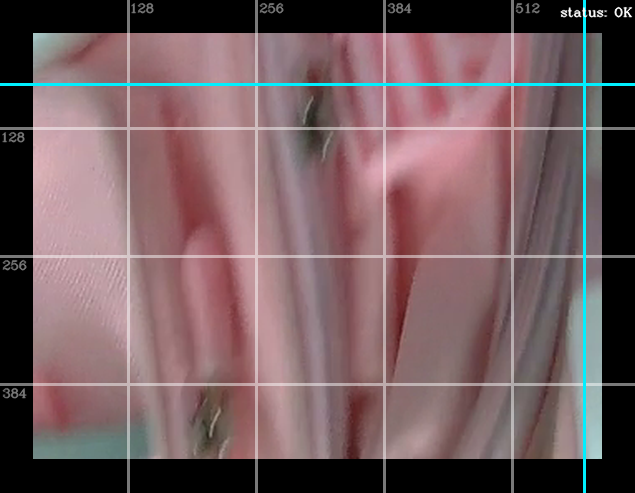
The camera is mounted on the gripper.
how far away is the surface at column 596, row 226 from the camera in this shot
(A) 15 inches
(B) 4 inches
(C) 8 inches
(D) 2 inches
(C)
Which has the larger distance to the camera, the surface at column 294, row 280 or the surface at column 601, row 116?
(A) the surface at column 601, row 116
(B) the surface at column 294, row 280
(A)
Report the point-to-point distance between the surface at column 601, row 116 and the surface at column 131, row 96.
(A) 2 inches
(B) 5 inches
(B)
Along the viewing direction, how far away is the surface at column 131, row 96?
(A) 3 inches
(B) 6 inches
(B)
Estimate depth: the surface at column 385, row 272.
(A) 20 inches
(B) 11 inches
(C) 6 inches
(C)
